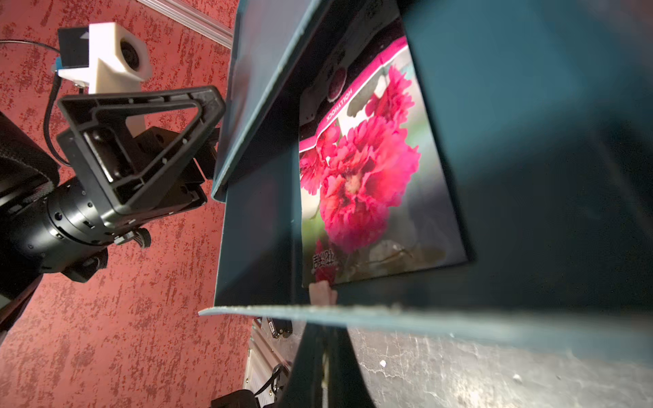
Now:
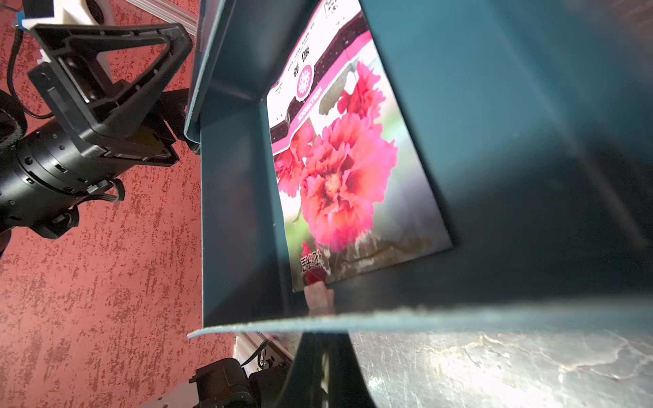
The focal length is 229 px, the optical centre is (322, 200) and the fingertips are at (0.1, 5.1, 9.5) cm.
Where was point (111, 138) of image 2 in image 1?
[134, 214]
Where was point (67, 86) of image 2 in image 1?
[91, 163]
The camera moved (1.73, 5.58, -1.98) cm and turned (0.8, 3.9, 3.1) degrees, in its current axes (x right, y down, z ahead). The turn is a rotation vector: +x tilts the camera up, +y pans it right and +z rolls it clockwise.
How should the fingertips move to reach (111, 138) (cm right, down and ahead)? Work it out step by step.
In image 1: (134, 214)
Lens distortion: small
With the camera's turn undone = (134, 214) rotated by (-0.8, -3.9, -3.1) degrees = (107, 229)
Disparity in y = 229 − 138 = 91 px
Pixels from centre = 229 − 200 = 29 px
Depth = (focal length × move down − pixels from centre × move ahead) ÷ disparity = (229 × 5.58 − 29 × (-1.98)) ÷ 91 = (1277.82 − (-57.42)) ÷ 91 = 1335.24 ÷ 91 = 14.7 cm
Right of the camera ≈ -13.6 cm
Down from the camera ≈ -3.7 cm
Offset = (right, down, depth) − fingertips = (-13.6, -3.7, 14.7) − (0.1, 5.1, 9.5) = (-13.7, -8.8, 5.2) cm
If I closed now, would that point be between the fingertips? no
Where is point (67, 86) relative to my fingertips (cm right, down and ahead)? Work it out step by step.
In image 1: (91, 163)
Lens distortion: small
With the camera's turn undone = (91, 163) rotated by (-0.8, -3.9, -3.1) degrees = (56, 177)
Disparity in y = 177 − 86 = 91 px
Pixels from centre = 177 − 200 = -23 px
Depth = (focal length × move down − pixels from centre × move ahead) ÷ disparity = (229 × 5.58 − (-23) × (-1.98)) ÷ 91 = (1277.82 − 45.54) ÷ 91 = 1232.28 ÷ 91 = 13.5 cm
Right of the camera ≈ -15.1 cm
Down from the camera ≈ -6.3 cm
Offset = (right, down, depth) − fingertips = (-15.1, -6.3, 13.5) − (0.1, 5.1, 9.5) = (-15.2, -11.4, 4.0) cm
If I closed now, would that point be between the fingertips? no
